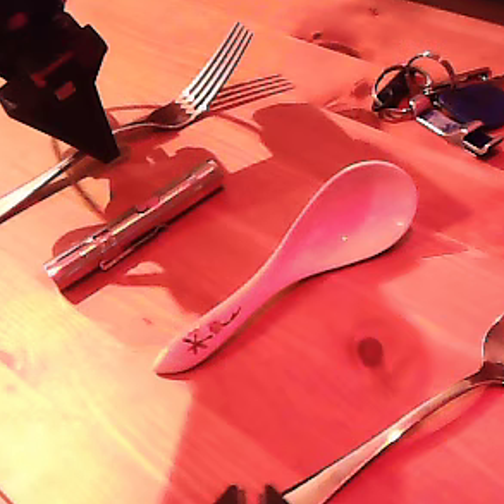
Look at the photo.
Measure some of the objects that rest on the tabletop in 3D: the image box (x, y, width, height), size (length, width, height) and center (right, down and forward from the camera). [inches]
white ceramic spoon: [155, 160, 263, 215], [5.7, 1.1, 1.6], [0.5, 0.3, 14.7] in
silver metal pen: [45, 158, 180, 131], [4.3, 0.6, 0.6], [-2.4, -0.5, 16.9] in

